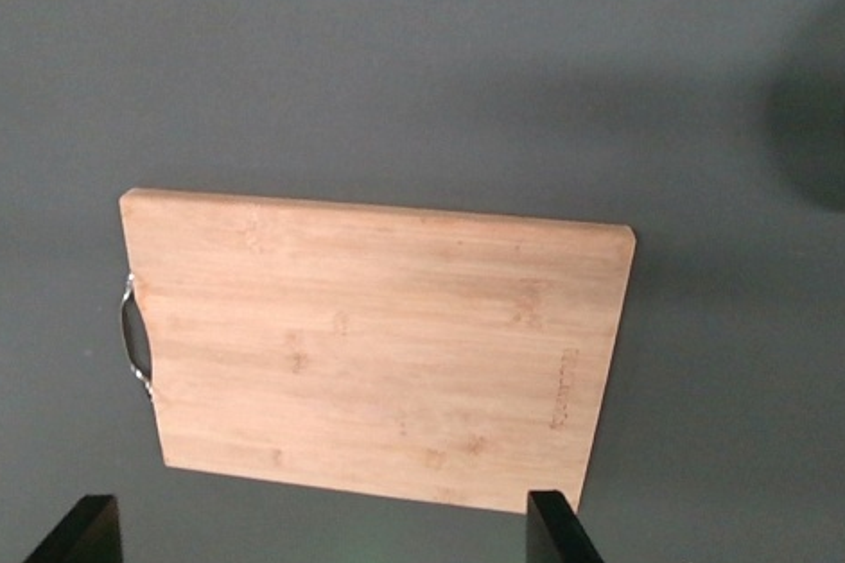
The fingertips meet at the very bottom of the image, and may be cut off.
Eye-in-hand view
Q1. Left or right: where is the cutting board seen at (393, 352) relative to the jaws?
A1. right

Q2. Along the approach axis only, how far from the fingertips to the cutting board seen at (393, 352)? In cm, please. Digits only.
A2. 31.5

